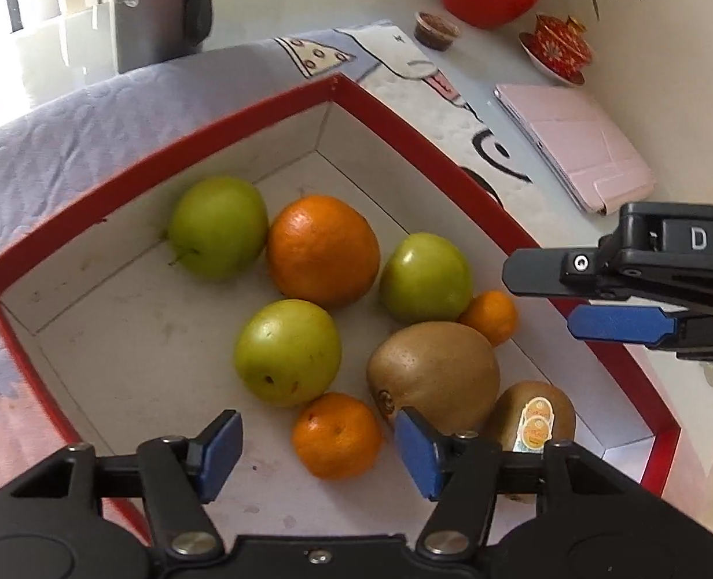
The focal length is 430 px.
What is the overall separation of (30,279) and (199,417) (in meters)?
0.099

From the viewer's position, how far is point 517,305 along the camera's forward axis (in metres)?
0.241

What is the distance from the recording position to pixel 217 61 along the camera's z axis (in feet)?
0.908

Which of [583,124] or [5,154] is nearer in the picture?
[5,154]

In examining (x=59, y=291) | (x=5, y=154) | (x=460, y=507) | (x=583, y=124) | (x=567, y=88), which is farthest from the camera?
(x=567, y=88)

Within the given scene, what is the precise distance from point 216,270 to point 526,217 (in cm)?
23.4

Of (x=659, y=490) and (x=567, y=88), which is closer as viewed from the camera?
(x=659, y=490)

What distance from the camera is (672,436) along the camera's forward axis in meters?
0.197

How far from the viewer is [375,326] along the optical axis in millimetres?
229

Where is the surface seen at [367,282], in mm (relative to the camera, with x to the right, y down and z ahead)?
(5, -3, 205)

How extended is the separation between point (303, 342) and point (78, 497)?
0.118 meters

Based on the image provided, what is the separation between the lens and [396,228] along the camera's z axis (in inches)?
10.59

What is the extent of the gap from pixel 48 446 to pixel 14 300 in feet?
0.229

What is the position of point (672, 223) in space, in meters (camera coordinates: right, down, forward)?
(0.091, -0.020, 0.098)

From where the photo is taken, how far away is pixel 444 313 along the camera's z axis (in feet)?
0.706

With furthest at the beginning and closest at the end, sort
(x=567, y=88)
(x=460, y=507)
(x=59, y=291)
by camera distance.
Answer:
(x=567, y=88), (x=59, y=291), (x=460, y=507)

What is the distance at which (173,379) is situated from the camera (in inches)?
7.35

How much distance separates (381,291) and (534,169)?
10.60 inches

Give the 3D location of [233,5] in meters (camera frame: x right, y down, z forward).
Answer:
(-0.123, -0.309, 0.378)

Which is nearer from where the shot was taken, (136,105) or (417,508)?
(417,508)

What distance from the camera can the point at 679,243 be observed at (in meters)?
0.096

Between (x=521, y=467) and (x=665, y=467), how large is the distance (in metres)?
0.178

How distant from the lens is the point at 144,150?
233 mm
